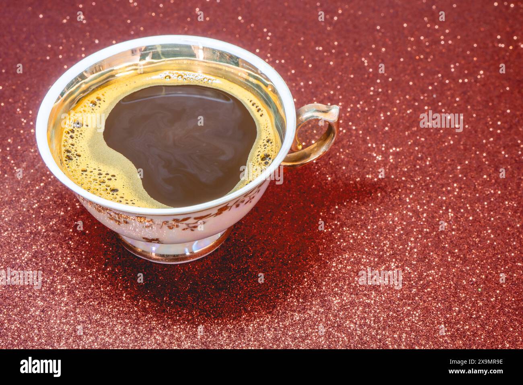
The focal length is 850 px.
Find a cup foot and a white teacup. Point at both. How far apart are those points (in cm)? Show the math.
Cup foot: pixel (175, 249), depth: about 32.5 cm
White teacup: pixel (207, 215), depth: about 28.9 cm
Offset in the image plane: about 2.0 cm
Depth offset = 32.5 - 28.9 = 3.6 cm
Total distance = sqrt(offset in the image plane^2 + depth offset^2) = sqrt(2.0^2 + 3.6^2) = 4.1 cm
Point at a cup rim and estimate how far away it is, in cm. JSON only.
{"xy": [162, 41], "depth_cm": 33.0}
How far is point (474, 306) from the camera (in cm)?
32.2
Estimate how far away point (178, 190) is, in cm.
31.1
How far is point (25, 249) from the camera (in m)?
0.33
